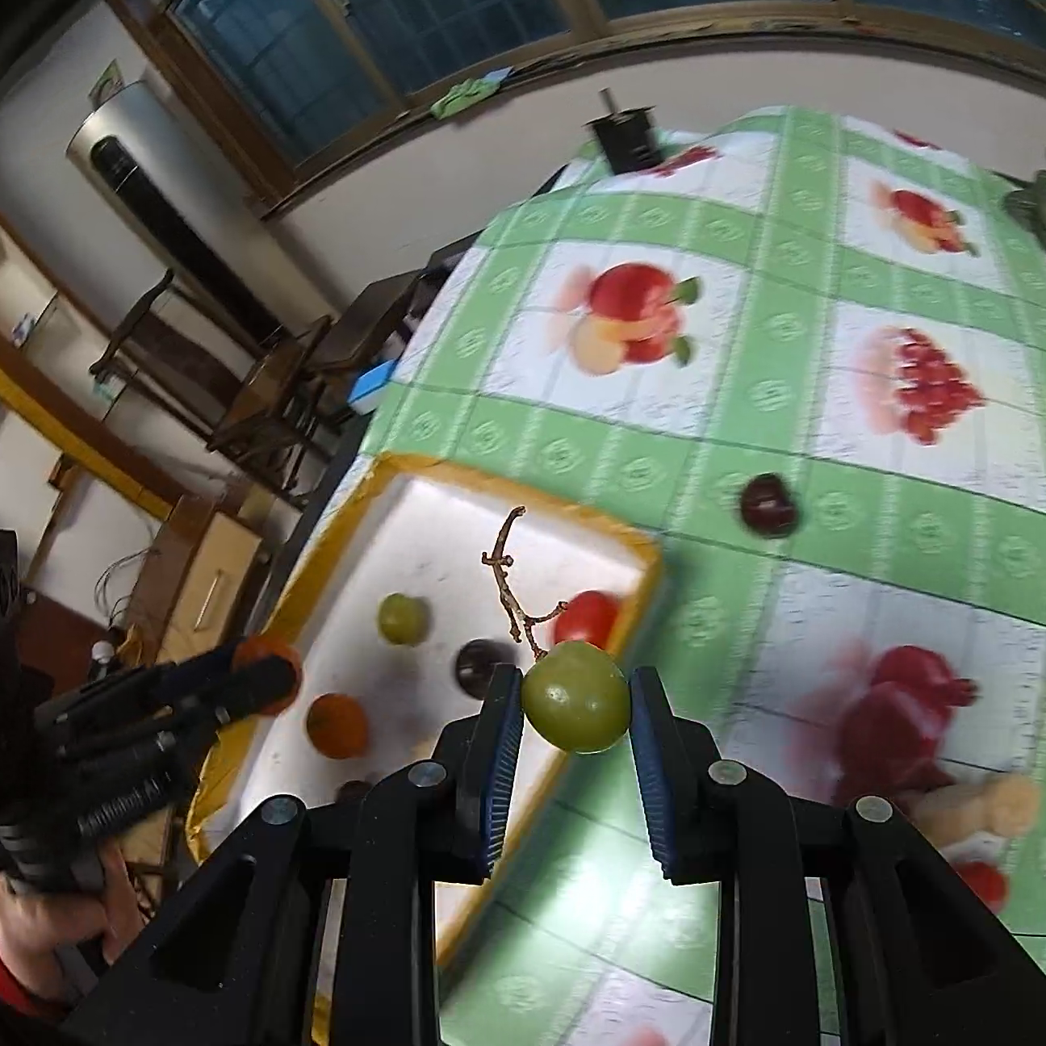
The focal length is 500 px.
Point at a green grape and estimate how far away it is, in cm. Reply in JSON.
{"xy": [574, 690], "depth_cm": 11.2}
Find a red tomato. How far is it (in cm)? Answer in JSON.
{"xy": [587, 617], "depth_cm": 20.1}
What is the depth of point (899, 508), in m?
0.198
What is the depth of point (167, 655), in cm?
119.3
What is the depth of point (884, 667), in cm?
17.3
